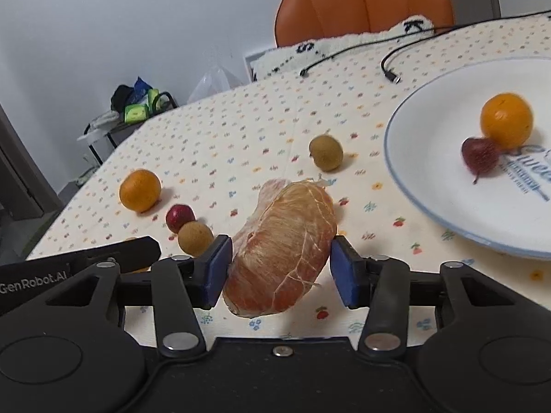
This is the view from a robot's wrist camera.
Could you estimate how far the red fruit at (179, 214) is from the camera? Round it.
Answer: 26 centimetres.
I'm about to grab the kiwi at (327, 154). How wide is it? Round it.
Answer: 2 centimetres.
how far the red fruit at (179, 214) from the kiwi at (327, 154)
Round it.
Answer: 12 centimetres.
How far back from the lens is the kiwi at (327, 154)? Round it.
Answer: 26 centimetres.
